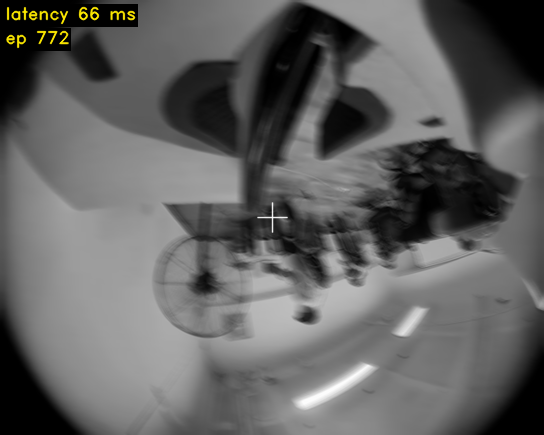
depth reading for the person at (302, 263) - 1.46 m
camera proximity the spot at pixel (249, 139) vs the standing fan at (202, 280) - The spot at pixel (249, 139)
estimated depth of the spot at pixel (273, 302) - 2.55 m
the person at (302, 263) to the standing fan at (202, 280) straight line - 1.06 m
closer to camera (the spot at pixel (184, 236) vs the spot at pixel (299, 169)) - The spot at pixel (299, 169)
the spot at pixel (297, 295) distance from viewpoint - 1.30 m
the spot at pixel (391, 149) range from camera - 1.25 m
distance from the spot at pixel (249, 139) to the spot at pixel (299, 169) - 1.42 m
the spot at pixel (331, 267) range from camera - 3.35 m
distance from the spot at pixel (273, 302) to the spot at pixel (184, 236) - 2.28 m
